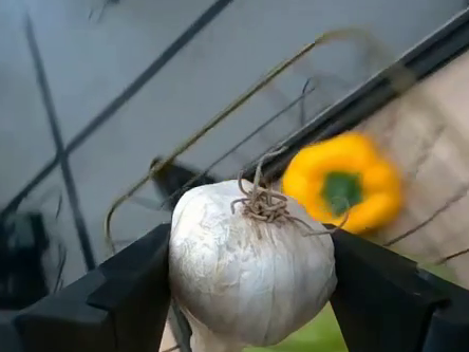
The white garlic bulb, as compared with the yellow pepper, is found further to the left in the image.
Distance to the camera of the white garlic bulb, compared with the yellow pepper: closer.
The yellow pepper is the target; the vertical direction the white garlic bulb needs to travel in the image is up.
